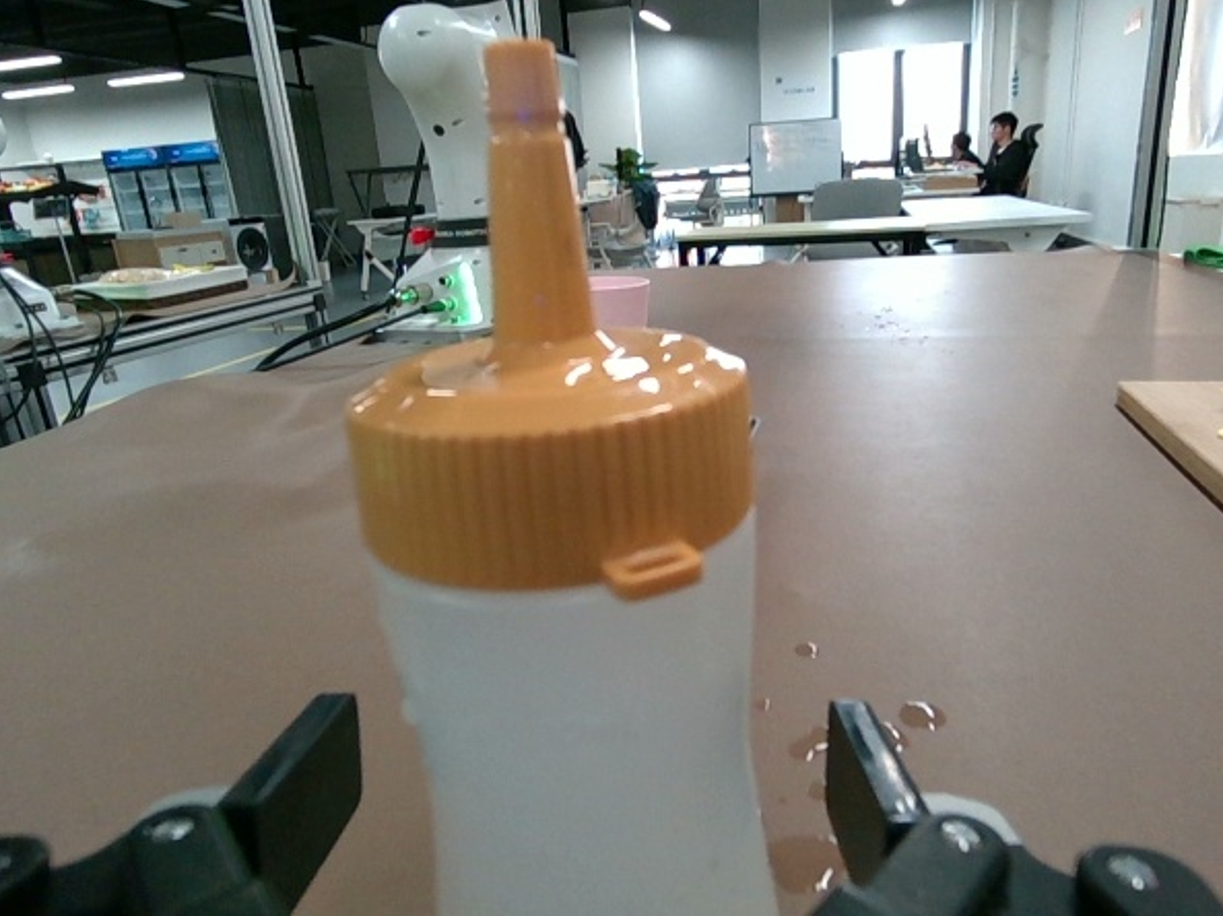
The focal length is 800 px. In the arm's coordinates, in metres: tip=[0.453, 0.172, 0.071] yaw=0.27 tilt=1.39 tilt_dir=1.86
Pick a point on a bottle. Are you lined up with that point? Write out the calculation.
Bottle: pixel (574, 648)
Where the gripper would land if it went straight down: below the picture
Gap right in the picture ≈ 0.008 m
Gap up in the picture ≈ -0.070 m (measured in the arm's xy plane; from this camera angle, the point appears above the landing spot)
Picture right, in the arm's axes = (cos(yaw), sin(yaw)) = (cos(0.27), sin(0.27)) = (0.964, 0.267)
Picture up, in the arm's axes = (-sin(yaw), cos(yaw)) = (-0.267, 0.964)
Move = gap right × picture right + gap up × picture up = 0.008 × (0.964, 0.267) + (-0.070) × (-0.267, 0.964) = (0.026, -0.065) m
New position = tip + move = (0.453, 0.172) + (0.026, -0.065) = (0.479, 0.107) m
Length of the move = √(0.026² + (-0.065)²) = 0.070 m
Lined up (within 0.02 m)? 0.070 ≥ 0.02, so no
